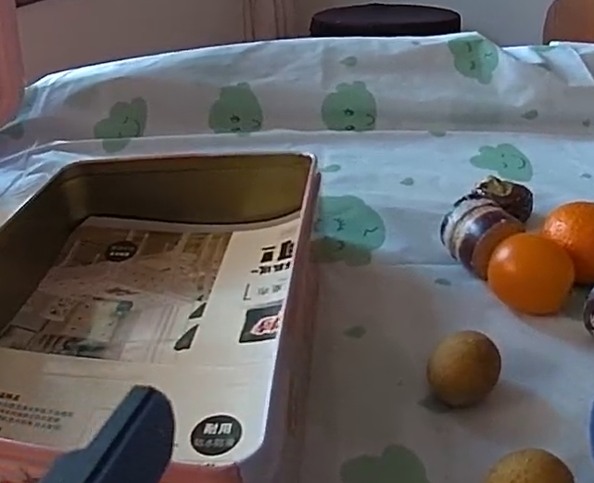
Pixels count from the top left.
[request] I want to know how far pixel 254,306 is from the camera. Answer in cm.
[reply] 25.4 centimeters.
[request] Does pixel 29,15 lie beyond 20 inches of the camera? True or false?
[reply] True.
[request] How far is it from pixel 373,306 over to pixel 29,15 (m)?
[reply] 1.406 meters.
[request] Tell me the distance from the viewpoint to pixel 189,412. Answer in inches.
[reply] 8.0 inches.
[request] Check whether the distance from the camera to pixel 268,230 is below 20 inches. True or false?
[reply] True.
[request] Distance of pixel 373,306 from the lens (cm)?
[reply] 25.2 centimeters.
